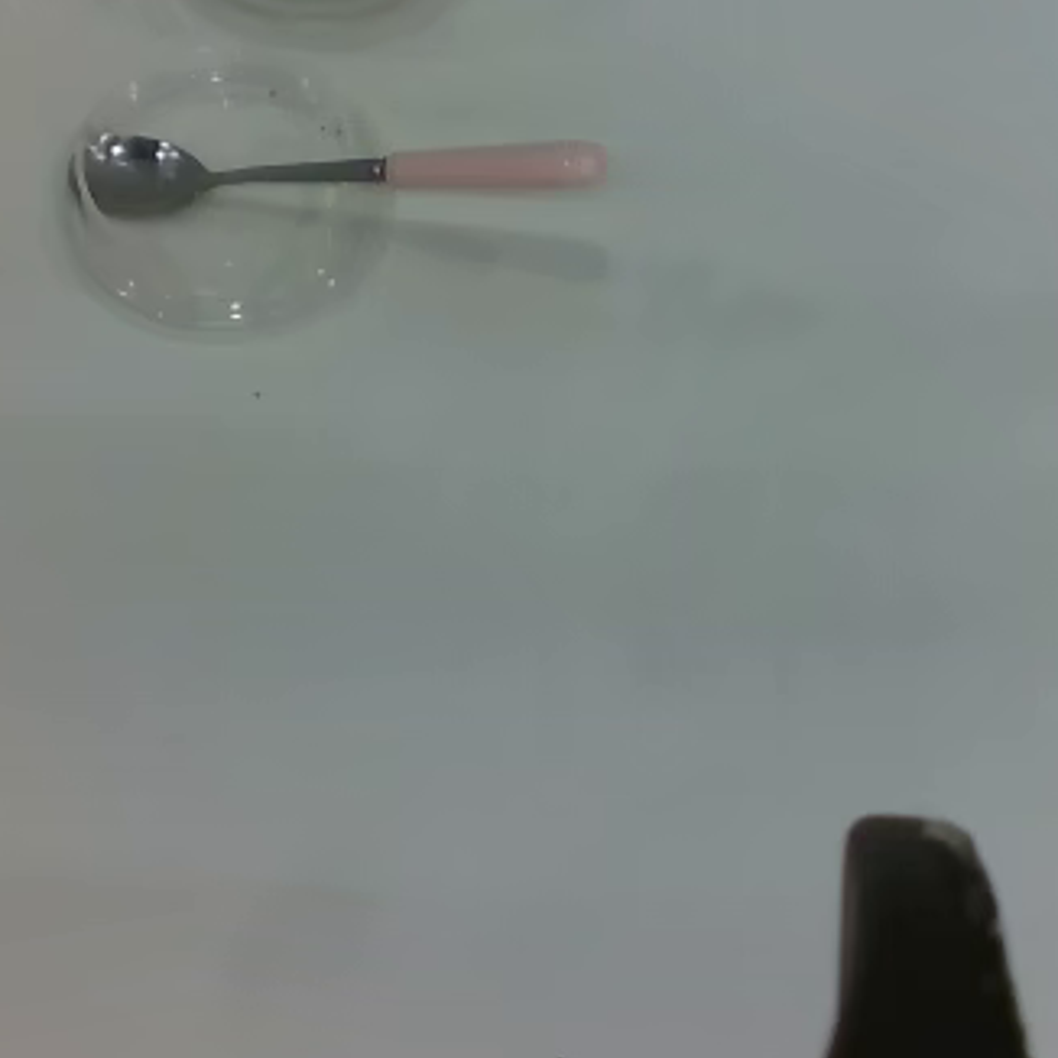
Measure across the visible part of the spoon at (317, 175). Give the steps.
Actual span ~ 14.2 cm
Endpoints: (82, 175), (602, 175)
Span in the image = 602 - 82 = 520 px
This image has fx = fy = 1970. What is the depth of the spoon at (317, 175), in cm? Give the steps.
Depth = focal length * actual span / span in the image = 1970 * 14.2 / 520 = 53.8 cm
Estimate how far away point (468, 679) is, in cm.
48.1
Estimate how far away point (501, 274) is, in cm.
53.7
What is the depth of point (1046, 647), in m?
0.496
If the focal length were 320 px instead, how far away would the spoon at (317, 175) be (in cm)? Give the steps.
Depth = focal length * actual span / span in the image = 320 * 14.2 / 520 = 8.7 cm
